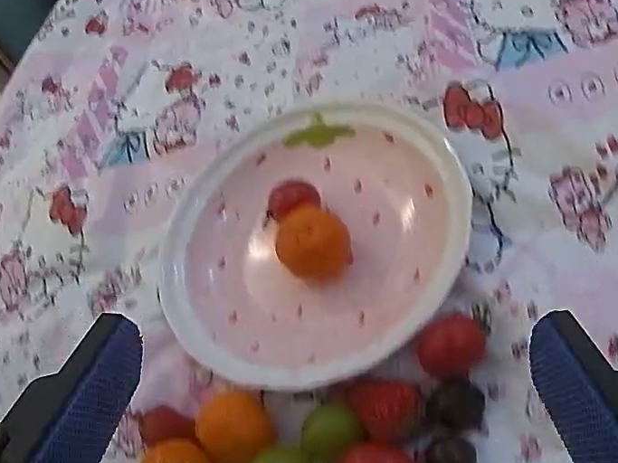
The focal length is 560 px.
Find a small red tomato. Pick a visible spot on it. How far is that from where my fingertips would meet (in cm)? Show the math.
Where the fingertips would meet: at (339, 322), depth ≈ 12.9 cm
Small red tomato: at (450, 344), depth ≈ 25.1 cm
Forward = object depth - fingertip depth = 25.1 - 12.9 = 12.2 cm
Right of the fingertips ≈ 5.3 cm
Down from the fingertips ≈ 4.7 cm
Total distance = sqrt(forward^2 + right^2 + down^2) = sqrt(12.2^2 + 5.3^2 + 4.7^2) = 14.1 cm
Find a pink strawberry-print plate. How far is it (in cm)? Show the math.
Location: (385, 169)
Opposite edges: (179, 341), (453, 151)
Size in pixels = sqrt((453 - 179)^2 + (341 - 151)^2) = 333 px
Actual size ≈ 19.6 cm
Depth = focal length * actual size / size in pixels = 560 * 19.6 / 333 = 33.0 cm
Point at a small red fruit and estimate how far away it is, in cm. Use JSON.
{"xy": [158, 422], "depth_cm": 27.4}
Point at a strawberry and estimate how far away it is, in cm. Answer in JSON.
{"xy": [390, 406], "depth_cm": 24.0}
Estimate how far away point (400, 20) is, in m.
0.43
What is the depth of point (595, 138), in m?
0.30
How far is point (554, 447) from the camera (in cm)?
21.5
